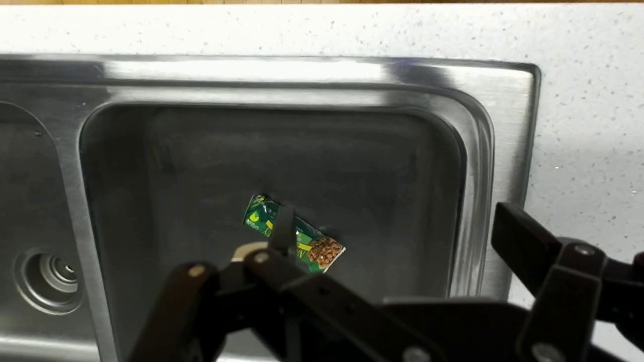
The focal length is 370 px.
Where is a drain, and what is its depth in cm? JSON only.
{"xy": [46, 275], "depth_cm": 58.0}
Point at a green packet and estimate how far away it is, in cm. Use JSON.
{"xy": [318, 249], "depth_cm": 47.7}
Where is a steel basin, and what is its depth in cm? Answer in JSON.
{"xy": [383, 142], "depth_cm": 43.7}
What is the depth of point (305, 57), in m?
0.299
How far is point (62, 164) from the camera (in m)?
0.354
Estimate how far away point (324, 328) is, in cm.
8.3
